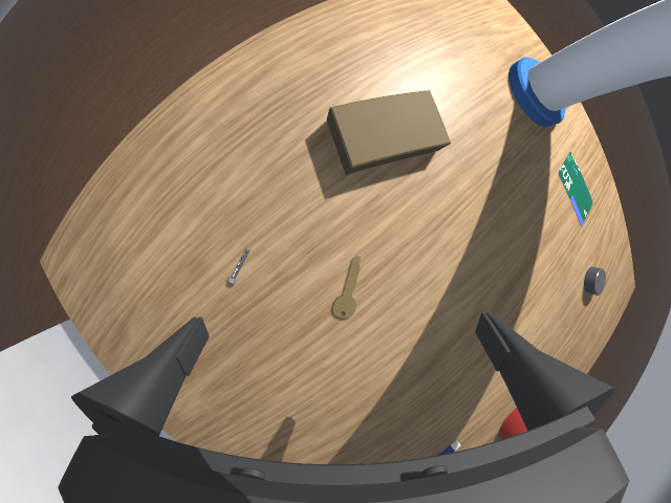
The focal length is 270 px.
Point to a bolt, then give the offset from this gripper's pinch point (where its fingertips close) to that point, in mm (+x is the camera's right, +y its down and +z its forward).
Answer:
[238,267], offset (-77, -17, 102)

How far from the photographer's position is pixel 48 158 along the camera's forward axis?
75.8 centimetres

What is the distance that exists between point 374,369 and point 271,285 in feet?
0.389

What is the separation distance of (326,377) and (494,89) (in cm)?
33.9

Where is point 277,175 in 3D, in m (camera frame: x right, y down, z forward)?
(-0.045, -0.059, 0.199)

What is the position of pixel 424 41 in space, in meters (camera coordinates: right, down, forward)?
(0.090, -0.214, 0.204)

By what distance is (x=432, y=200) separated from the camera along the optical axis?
217 mm

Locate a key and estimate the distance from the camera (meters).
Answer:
(347, 298), 0.211 meters

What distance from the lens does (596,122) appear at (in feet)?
3.817

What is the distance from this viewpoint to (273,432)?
217 millimetres

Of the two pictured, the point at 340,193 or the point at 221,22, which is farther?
the point at 221,22

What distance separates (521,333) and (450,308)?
0.116m

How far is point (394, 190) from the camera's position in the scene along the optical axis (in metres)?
0.212

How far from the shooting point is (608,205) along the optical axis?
0.259 m

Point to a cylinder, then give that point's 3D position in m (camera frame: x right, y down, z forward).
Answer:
(594, 281), at (0.348, 0.040, 0.238)

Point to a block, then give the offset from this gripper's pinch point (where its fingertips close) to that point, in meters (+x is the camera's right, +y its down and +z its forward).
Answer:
(386, 130), offset (0.035, -0.117, 0.085)

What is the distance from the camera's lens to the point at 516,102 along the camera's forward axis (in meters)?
0.222

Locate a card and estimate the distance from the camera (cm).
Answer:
(576, 188), 24.2 cm

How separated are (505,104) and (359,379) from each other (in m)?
0.322

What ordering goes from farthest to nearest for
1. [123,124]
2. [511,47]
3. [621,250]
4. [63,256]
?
[123,124] > [621,250] > [511,47] > [63,256]

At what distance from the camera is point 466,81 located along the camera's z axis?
0.212m

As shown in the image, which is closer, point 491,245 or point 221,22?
point 491,245
